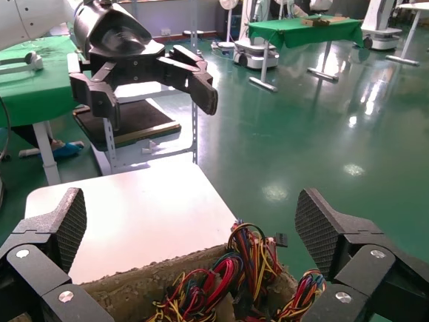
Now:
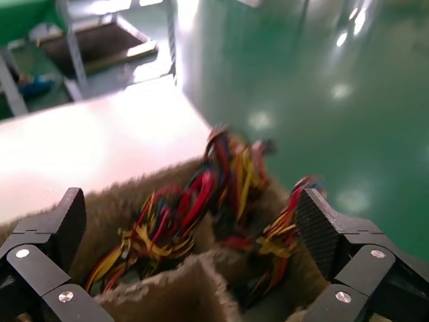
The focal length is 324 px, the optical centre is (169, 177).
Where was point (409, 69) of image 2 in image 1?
[418, 155]
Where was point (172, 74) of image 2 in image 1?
[193, 151]
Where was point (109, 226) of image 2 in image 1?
[145, 298]
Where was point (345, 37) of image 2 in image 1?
[356, 120]
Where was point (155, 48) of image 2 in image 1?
[178, 126]
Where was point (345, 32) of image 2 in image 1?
[355, 116]
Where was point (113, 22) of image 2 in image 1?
[142, 100]
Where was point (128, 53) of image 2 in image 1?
[154, 129]
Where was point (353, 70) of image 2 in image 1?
[363, 153]
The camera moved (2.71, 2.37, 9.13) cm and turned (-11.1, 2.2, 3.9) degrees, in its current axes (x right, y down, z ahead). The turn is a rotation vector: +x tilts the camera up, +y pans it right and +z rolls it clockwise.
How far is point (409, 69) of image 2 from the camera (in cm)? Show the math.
Same point in image 1: (418, 155)
Lens distortion: small
Without the rotation = (418, 155) rotated by (11.1, -2.2, -3.9) degrees = (403, 75)
Parallax in x = 403 - 409 = -6 px, too small to triangulate
Depth: about 243.7 cm
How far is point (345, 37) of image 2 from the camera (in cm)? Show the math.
Same point in image 1: (356, 120)
Lens distortion: small
Without the rotation = (356, 120) rotated by (11.1, -2.2, -3.9) degrees = (343, 41)
Parallax in y = 41 - 37 = 4 px, too small to triangulate
Depth: about 291.2 cm
